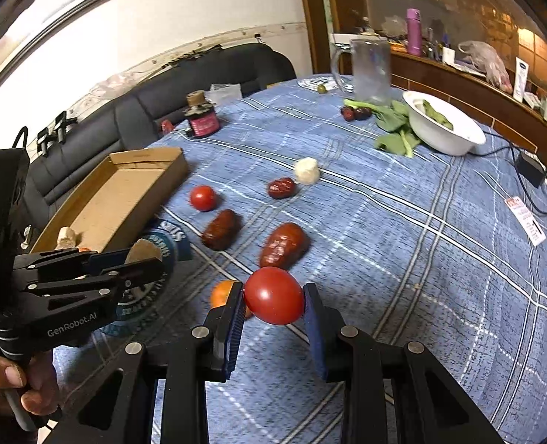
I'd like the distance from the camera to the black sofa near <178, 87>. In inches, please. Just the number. 38.2
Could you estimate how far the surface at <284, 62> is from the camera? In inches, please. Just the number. 45.8
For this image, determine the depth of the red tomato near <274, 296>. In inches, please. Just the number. 4.0
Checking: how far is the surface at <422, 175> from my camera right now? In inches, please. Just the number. 9.3
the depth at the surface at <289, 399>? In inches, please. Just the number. 4.7
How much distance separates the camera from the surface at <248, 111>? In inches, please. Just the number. 17.1
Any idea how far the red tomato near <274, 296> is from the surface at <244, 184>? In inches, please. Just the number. 7.6
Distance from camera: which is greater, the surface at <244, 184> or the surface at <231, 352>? surface at <244, 184>
